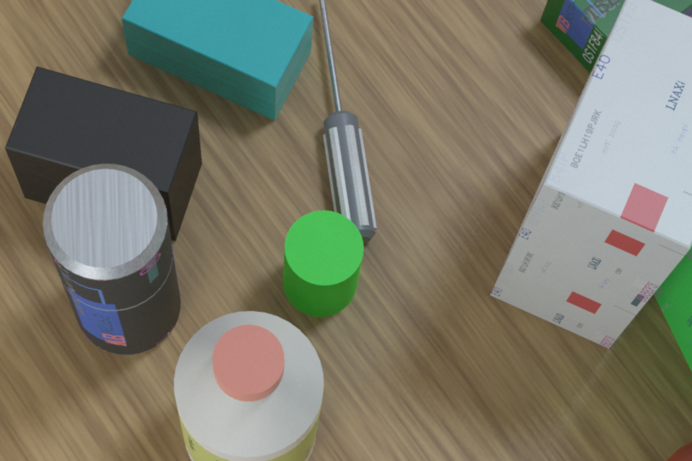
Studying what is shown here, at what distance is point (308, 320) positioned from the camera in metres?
0.80

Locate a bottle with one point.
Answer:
[249,390]

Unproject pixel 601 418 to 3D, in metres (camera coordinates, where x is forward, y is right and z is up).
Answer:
(0.791, 0.129, -0.095)

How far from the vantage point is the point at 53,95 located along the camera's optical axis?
75.8cm

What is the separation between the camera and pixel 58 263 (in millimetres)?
672

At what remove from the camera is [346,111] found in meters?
0.82

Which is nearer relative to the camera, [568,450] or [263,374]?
[263,374]

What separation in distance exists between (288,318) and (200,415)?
13.2 cm

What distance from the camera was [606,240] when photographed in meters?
0.68

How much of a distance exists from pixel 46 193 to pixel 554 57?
11.13 inches

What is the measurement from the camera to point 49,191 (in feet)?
2.60

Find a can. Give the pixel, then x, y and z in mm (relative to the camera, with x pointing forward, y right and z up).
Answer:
(114, 257), at (666, -98, -11)

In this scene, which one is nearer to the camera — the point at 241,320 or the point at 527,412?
the point at 241,320

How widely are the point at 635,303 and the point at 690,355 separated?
0.08 m

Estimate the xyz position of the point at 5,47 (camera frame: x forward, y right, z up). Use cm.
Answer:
(84.1, -18.2, 9.8)

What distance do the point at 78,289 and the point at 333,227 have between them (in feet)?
0.44

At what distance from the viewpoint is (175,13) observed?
80.5cm

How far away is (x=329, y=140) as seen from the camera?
2.681 feet
